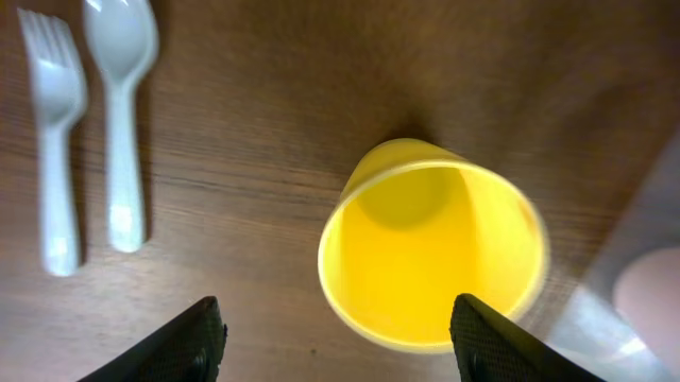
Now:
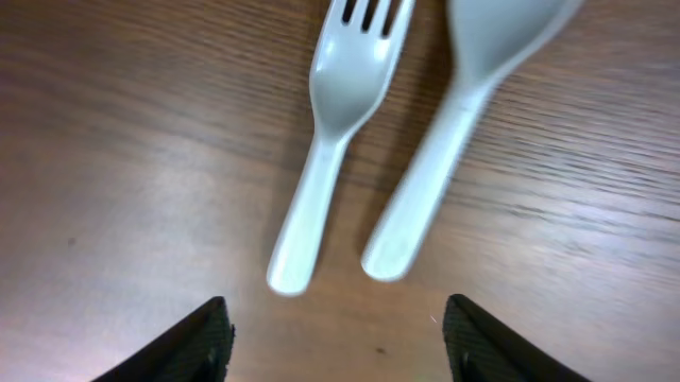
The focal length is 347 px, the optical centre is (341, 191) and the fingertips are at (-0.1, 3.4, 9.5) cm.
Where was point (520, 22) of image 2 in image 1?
[128, 49]
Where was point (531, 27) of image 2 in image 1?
[139, 49]
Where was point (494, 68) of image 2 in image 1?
[125, 76]
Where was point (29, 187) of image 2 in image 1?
out of view
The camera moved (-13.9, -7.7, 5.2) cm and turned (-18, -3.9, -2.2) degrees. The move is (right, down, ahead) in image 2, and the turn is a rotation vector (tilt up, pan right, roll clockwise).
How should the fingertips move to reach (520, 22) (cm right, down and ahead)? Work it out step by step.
In image 1: (128, 49)
Lens distortion: small
With the camera's turn undone = (128, 49) rotated by (18, 3.9, 2.2) degrees = (128, -102)
Parallax in x = 128 - 520 = -392 px
Pixels from centre = 128 - 341 = -213 px
Depth = (focal length * move right - pixels from centre * move ahead) / parallax = (347 * (-13.9) - (-213) * 5.2) / (-392) = (-4823.3 - (-1107.6)) / (-392) = -3715.7 / (-392) = 9.5 cm
Right of the camera = (x - centre x) * depth / focal length = (520 - 341) * 9.5 / 347 = 4.9 cm
Down from the camera = (y - centre y) * depth / focal length = (22 - 191) * 9.5 / 347 = -4.6 cm
Offset = (right, down, depth) - fingertips = (4.9, -4.6, 9.5) - (-0.1, 3.4, 9.5) = (5.0, -8.0, 0.0) cm
Between the fingers? no
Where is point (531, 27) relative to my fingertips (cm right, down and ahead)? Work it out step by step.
In image 1: (139, 49)
Lens distortion: small
With the camera's turn undone = (139, 49) rotated by (18, 3.9, 2.2) degrees = (140, -102)
Parallax in x = 140 - 531 = -391 px
Pixels from centre = 140 - 341 = -201 px
Depth = (focal length * move right - pixels from centre * move ahead) / parallax = (347 * (-13.9) - (-201) * 5.2) / (-391) = (-4823.3 - (-1045.2)) / (-391) = -3778.1 / (-391) = 9.7 cm
Right of the camera ≈ 5.4 cm
Down from the camera ≈ -4.7 cm
Offset = (right, down, depth) - fingertips = (5.4, -4.7, 9.7) - (-0.1, 3.4, 9.5) = (5.5, -8.1, 0.2) cm
Between the fingers? no
